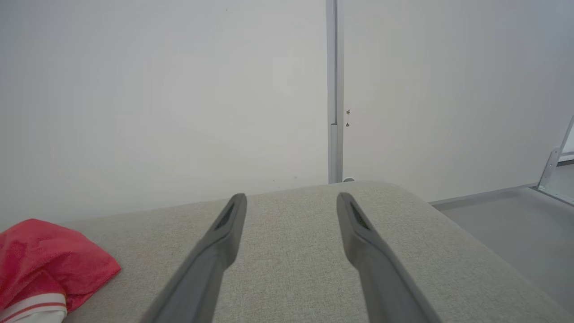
How far away from the viewer does the surface at [251, 142] sit (inches)?

23.6

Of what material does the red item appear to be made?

Soft fabric

I'd like the distance from the camera to the surface at [98, 284]. (in inches)

10.0

Let me know the depth of the white wall seen at [134, 89]. (in inches)

19.6

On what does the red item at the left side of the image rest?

The red item rests on the grey, textured surface.

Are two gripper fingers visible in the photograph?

Yes, two gripper fingers are visible.

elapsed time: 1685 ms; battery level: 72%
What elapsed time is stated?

The stated elapsed time is 1685 ms.

